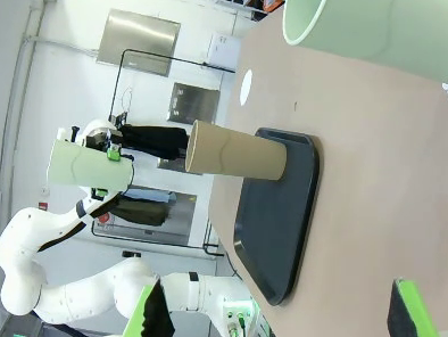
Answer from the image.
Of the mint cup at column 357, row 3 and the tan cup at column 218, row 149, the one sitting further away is the tan cup.
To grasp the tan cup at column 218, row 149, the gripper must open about 7 cm.
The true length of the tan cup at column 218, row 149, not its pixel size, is 16 cm.
